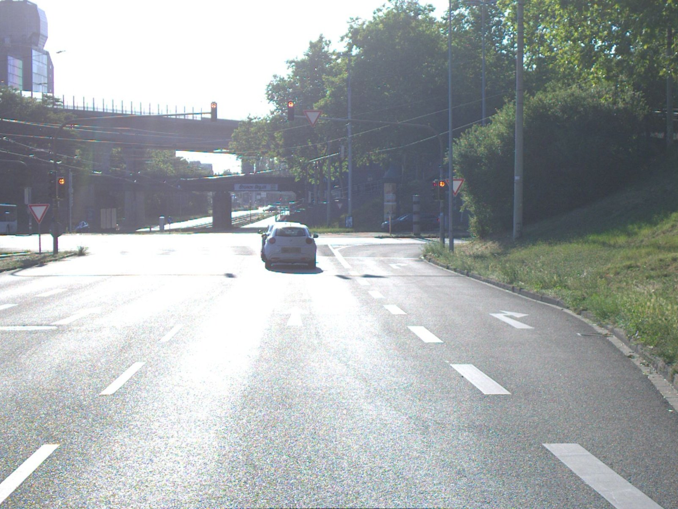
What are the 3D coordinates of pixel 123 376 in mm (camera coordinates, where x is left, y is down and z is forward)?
(2122, 1192, 14263)

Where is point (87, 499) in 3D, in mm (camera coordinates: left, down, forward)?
(1388, 1338, 7996)

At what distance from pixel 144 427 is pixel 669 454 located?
3.82 meters

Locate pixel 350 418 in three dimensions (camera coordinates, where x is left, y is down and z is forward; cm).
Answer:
(-9, 126, 1130)

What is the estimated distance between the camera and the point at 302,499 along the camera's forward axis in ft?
26.2

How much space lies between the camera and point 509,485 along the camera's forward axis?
8455 mm

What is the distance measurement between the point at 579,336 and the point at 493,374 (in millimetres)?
5368

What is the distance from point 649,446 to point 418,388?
12.4 feet

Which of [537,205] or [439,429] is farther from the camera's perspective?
[537,205]

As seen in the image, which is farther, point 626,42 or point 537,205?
point 537,205

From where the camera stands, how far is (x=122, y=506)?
7.90m

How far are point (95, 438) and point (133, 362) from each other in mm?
5544

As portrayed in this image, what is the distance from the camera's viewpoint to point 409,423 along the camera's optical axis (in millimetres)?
11061

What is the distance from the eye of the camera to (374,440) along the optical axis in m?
10.1

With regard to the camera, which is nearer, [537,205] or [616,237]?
[616,237]

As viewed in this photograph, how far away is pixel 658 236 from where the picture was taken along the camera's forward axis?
144 ft

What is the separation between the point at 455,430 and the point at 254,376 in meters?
4.00

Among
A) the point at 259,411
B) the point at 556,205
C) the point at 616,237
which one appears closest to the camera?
the point at 259,411

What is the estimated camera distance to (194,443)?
10.0 metres

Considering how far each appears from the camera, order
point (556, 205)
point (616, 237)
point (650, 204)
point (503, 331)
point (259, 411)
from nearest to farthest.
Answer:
1. point (259, 411)
2. point (503, 331)
3. point (616, 237)
4. point (650, 204)
5. point (556, 205)

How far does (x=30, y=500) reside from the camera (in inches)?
310

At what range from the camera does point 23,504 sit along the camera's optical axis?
7.81 meters

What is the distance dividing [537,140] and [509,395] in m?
50.3
